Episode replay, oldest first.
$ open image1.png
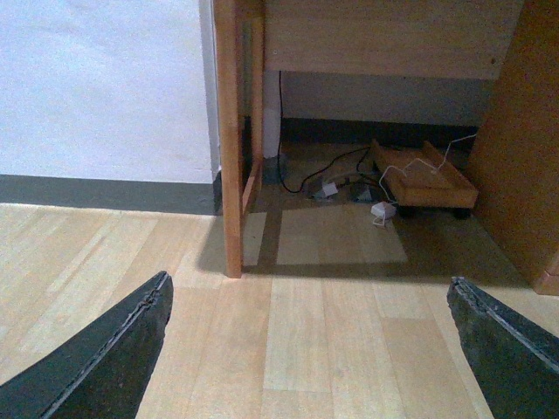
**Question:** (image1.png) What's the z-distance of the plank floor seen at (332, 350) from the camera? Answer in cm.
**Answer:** 67.4 cm or so.

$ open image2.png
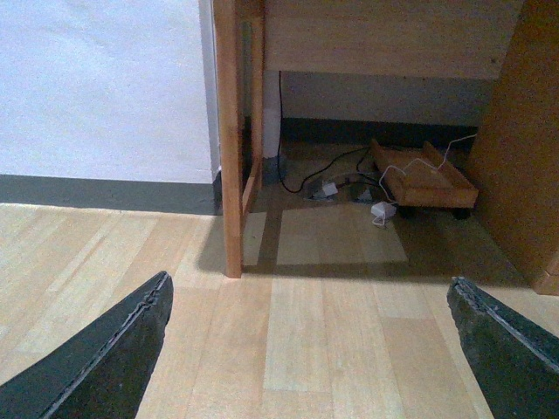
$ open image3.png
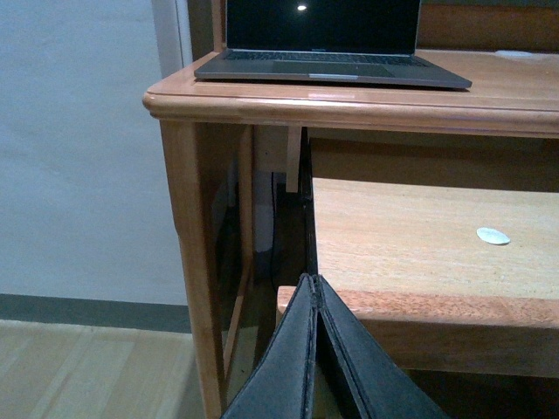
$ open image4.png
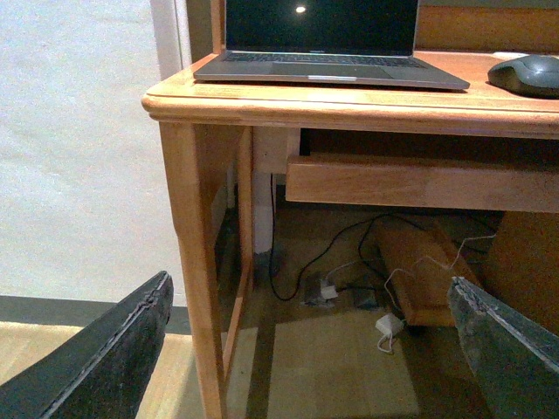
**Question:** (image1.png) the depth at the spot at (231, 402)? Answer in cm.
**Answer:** I'd estimate 57.8 cm.

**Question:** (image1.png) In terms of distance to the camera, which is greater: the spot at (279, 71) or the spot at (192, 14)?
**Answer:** The spot at (279, 71) is more distant.

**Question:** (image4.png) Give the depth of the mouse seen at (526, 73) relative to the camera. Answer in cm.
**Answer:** It's about 36.6 cm away.

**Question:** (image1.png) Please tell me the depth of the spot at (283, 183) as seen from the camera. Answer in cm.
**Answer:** That's 128.8 cm.

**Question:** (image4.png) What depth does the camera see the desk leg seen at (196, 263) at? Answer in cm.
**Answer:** Approximately 44.6 cm.

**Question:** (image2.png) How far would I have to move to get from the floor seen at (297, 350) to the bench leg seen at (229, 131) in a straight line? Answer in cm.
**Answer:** About 44.2 cm apart.

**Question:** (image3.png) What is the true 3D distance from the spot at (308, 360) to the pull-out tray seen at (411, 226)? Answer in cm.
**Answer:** 25.2 cm

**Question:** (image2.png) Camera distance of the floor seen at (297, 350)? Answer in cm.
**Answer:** 67.3 cm or so.

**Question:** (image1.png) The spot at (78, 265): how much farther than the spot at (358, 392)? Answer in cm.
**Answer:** By about 26.4 cm.

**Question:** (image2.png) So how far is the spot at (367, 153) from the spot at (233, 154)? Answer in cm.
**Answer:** Somewhere around 105.4 cm.

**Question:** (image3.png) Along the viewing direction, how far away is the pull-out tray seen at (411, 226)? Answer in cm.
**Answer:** It's about 29.6 cm away.

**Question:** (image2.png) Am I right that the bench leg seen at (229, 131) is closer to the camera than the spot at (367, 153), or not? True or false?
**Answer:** true

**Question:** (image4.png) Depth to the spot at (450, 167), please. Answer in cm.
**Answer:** It's 35.7 cm away.

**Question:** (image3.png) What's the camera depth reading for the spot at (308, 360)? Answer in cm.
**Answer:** The depth is 6.8 cm.

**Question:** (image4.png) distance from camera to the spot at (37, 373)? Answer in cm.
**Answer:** That's 6.3 cm.

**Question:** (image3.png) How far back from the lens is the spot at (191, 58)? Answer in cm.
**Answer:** Roughly 66.9 cm from the viewpoint.

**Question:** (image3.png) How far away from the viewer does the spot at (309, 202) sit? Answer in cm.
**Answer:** Depth: 32.2 cm.

